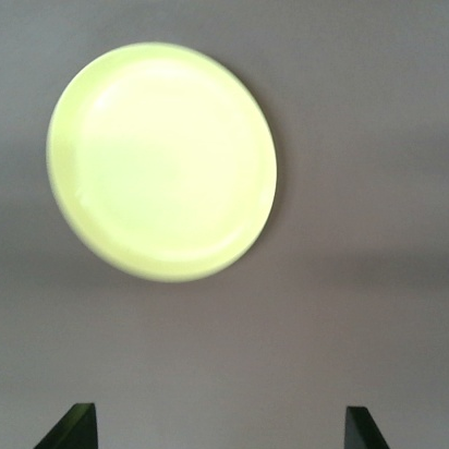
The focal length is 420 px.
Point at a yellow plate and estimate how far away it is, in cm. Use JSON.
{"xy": [161, 166], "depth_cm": 34.5}
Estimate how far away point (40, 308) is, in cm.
42.0
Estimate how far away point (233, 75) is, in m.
0.315
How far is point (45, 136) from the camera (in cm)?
35.0
